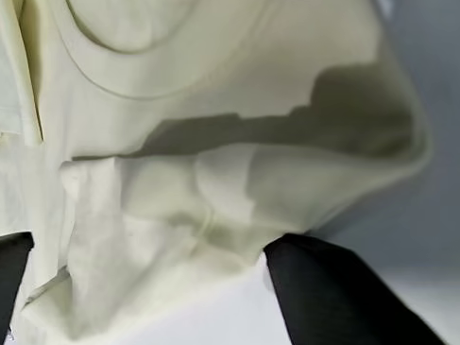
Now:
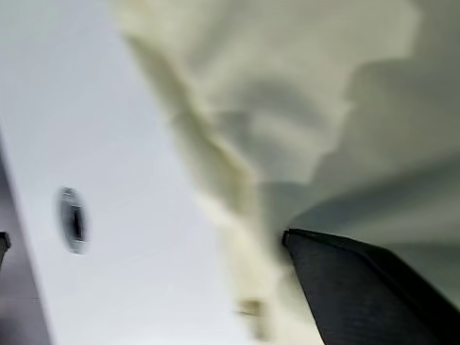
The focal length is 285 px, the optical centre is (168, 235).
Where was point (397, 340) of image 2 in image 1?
on the gripper
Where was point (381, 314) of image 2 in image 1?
on the gripper
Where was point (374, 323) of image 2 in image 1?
on the gripper
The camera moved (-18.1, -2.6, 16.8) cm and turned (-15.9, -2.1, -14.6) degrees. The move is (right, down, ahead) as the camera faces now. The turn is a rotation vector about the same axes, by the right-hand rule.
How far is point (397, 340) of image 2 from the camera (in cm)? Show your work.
Match in image 1: it moves with the camera, so can't triangulate
Depth: about 5.6 cm
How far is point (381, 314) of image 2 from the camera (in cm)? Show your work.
Match in image 1: it moves with the camera, so can't triangulate
Depth: about 6.0 cm
